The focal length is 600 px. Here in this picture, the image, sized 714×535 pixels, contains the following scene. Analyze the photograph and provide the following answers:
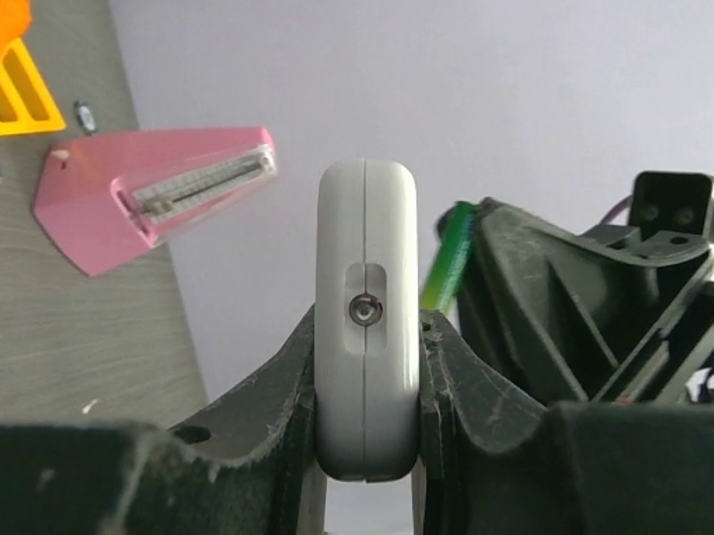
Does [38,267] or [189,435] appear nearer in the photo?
[189,435]

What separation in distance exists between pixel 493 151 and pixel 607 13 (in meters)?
0.264

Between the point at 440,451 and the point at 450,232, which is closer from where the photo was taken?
the point at 440,451

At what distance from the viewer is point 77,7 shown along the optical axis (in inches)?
28.75

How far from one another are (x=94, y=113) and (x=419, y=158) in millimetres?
415

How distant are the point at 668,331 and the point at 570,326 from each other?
0.044m

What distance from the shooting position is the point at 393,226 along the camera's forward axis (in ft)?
0.320

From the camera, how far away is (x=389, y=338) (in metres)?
0.096

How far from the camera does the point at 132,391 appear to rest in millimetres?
600

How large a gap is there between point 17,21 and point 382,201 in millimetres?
506

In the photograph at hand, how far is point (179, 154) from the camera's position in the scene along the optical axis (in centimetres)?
54.3

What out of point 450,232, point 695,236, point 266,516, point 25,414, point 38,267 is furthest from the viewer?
point 38,267

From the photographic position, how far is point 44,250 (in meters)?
0.518

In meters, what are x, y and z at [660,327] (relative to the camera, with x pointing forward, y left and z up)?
(0.224, -0.116, -0.023)

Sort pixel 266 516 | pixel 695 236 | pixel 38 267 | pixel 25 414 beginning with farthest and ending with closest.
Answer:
pixel 38 267 → pixel 25 414 → pixel 695 236 → pixel 266 516

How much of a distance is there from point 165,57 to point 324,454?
34.73 inches

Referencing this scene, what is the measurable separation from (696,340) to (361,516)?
0.676m

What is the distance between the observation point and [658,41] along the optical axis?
2.717 feet

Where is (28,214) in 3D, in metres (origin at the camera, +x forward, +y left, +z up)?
(0.507, 0.269, 0.044)

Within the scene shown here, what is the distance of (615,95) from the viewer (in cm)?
82.9

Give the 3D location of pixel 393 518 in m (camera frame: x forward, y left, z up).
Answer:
(0.818, -0.050, -0.337)

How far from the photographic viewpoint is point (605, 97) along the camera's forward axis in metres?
0.830

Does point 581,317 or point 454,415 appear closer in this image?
point 454,415
